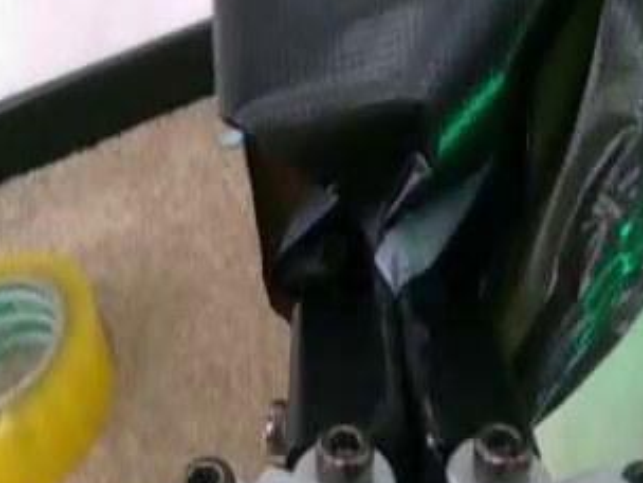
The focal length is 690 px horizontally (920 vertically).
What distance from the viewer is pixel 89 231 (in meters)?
0.511

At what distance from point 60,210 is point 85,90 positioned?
81 millimetres

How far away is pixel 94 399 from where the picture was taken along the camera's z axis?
1.291 feet

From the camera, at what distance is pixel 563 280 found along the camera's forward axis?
0.379 feet

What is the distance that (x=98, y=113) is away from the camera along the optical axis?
0.572 meters

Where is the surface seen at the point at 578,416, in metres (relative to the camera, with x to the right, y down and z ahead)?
(0.110, 0.056, 0.289)

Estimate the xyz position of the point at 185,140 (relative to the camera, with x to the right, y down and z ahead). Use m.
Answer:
(-0.112, -0.062, 0.572)

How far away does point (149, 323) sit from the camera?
1.472 feet

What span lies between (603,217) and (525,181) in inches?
0.53

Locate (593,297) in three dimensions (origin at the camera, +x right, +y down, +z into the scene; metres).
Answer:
(0.047, 0.007, 0.117)

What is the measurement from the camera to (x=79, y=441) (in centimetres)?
38.4

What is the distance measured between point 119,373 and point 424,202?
0.348 m

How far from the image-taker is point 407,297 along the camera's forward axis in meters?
0.118

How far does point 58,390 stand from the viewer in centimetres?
37.2

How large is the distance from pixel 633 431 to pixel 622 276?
22.8 cm

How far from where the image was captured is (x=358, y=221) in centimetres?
11.8
